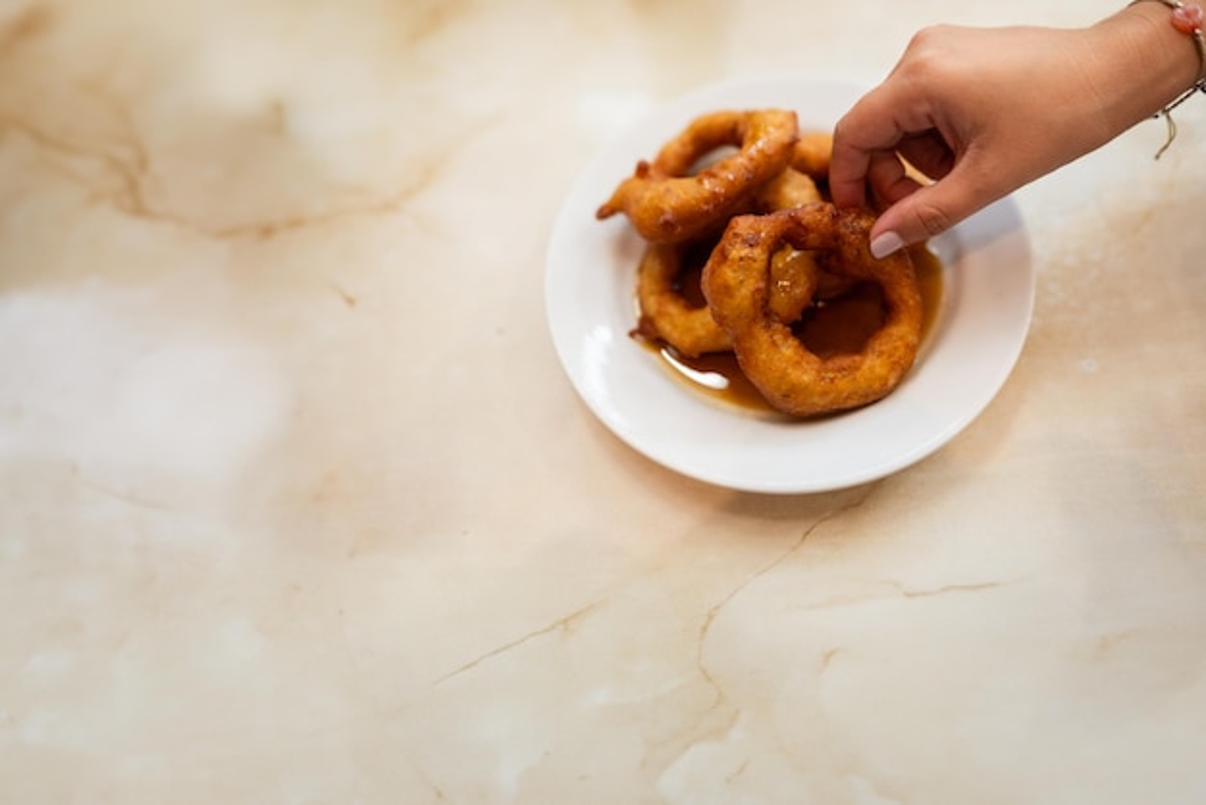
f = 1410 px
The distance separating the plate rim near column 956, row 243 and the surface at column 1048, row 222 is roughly 7.0 centimeters.
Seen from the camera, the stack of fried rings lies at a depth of 59.5 centimeters.
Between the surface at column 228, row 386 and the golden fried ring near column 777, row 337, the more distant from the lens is the surface at column 228, row 386.
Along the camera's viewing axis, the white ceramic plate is 60.4 centimeters out.
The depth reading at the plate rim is 62.5 centimeters.
